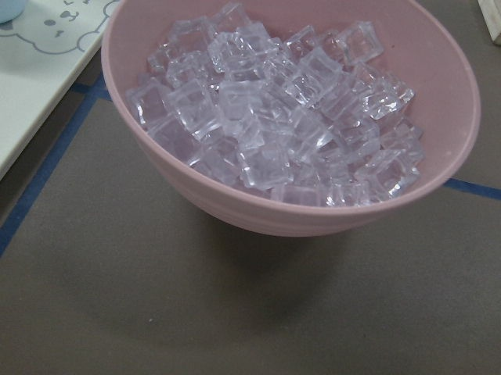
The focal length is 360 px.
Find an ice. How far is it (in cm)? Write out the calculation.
Pixel: (358, 42)
Edges: (351, 26), (366, 61)
Size in pixels = sqrt((366 - 351)^2 + (61 - 26)^2) = 38 px
True size ≈ 2.7 cm
Distance from the camera = focal length * true size / size in pixels = 360 * 2.7 / 38 = 25.6 cm
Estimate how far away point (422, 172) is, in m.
0.200
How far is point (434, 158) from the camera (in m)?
0.200
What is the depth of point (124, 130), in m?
0.272
